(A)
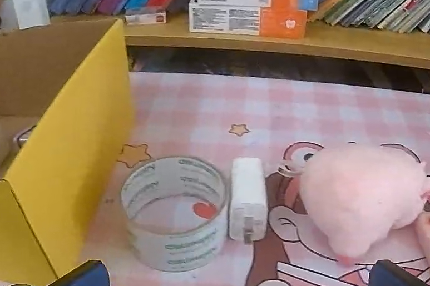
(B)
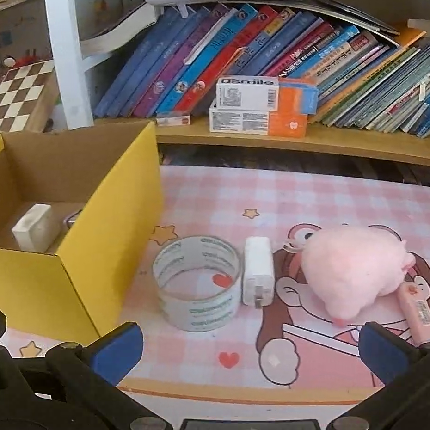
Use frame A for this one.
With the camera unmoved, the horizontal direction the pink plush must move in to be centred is left.
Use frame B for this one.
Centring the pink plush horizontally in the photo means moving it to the left.
